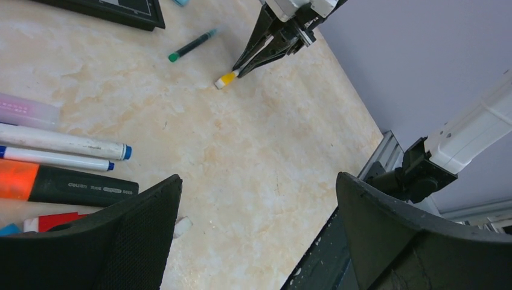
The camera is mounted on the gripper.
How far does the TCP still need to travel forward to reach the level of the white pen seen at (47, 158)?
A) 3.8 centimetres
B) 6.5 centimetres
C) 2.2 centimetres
A
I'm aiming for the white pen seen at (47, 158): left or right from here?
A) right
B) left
B
